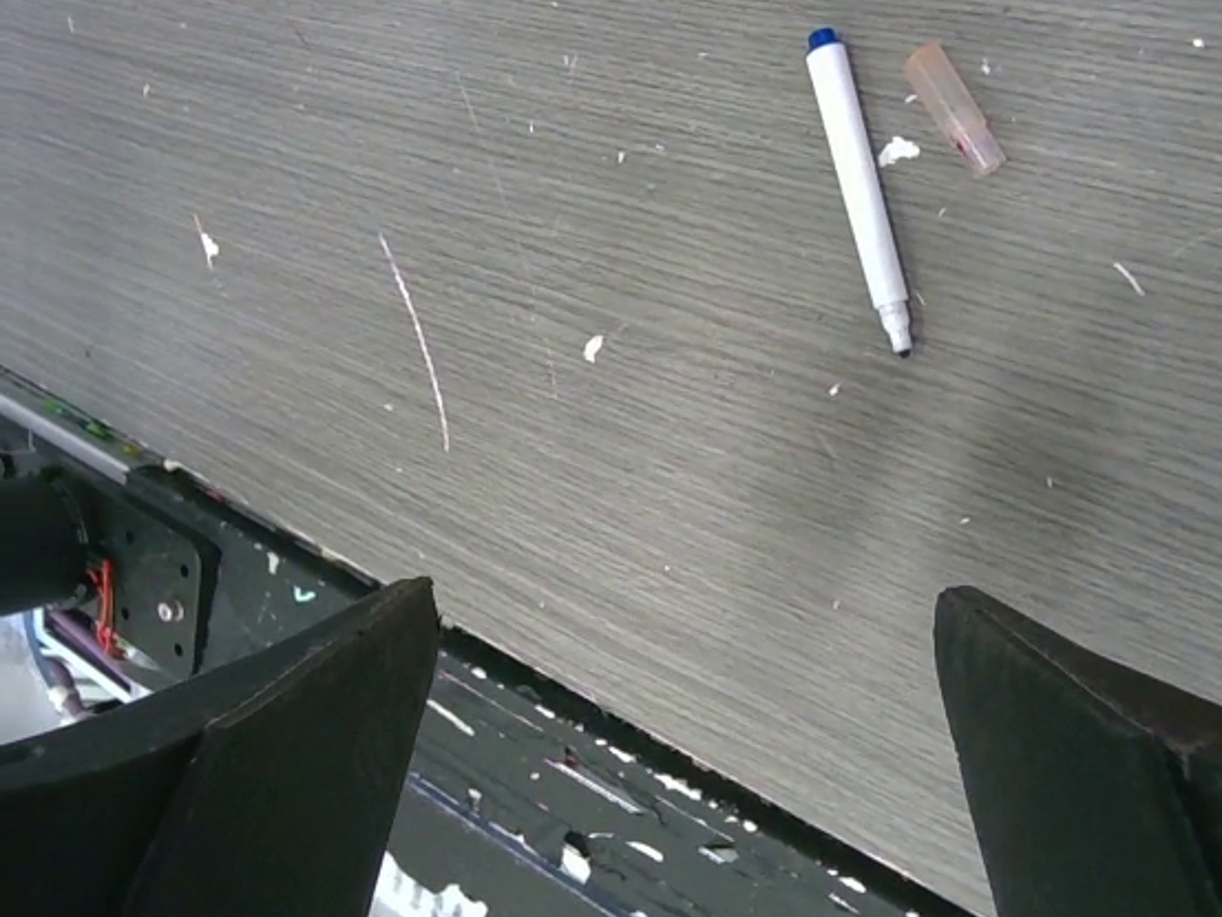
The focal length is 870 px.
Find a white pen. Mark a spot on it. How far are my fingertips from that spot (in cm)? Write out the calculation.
Where the fingertips would meet: at (682, 602), depth ≈ 14.9 cm
White pen: at (827, 58), depth ≈ 21.7 cm
Ahead = object depth − fingertip depth = 21.7 − 14.9 = 6.8 cm
Right of the fingertips ≈ 3.5 cm
Down from the fingertips ≈ -12.8 cm
Distance = √(ahead² + right² + down²) = √(6.8² + 3.5² + (-12.8)²) = 14.9 cm
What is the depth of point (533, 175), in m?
0.272
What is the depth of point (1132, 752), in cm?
8.3
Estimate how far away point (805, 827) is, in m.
0.270
